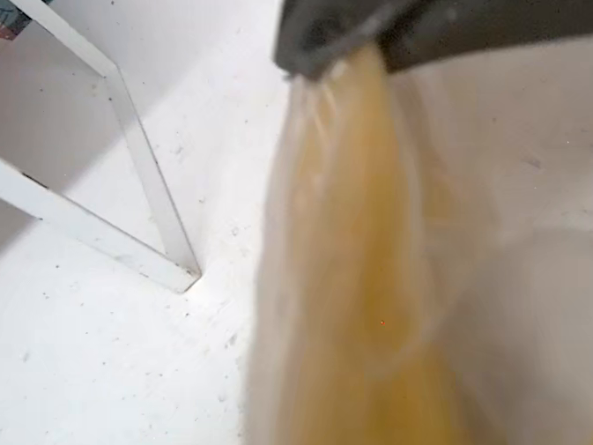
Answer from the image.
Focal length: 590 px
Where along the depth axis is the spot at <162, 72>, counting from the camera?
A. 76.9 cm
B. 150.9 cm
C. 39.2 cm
C
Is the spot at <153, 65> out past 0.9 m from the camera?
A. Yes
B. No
B
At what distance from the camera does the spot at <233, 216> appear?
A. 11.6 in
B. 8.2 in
A
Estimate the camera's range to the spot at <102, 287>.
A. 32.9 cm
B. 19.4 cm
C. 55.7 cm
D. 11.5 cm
A
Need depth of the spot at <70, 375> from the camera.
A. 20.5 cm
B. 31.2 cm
B
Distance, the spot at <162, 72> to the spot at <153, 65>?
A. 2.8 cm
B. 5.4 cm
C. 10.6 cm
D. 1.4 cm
D
